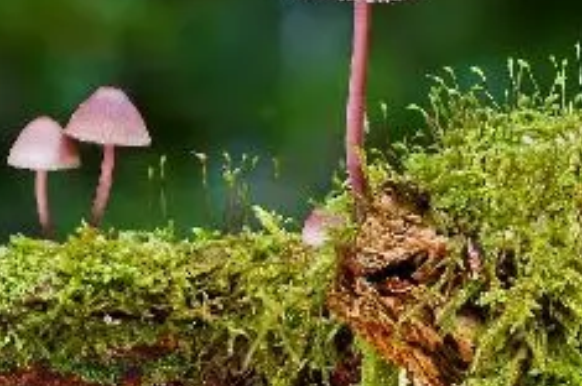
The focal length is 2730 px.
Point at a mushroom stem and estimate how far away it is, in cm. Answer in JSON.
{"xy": [357, 100], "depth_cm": 58.4}
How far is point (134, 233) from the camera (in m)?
0.624
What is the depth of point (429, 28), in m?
0.622
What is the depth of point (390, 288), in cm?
56.6
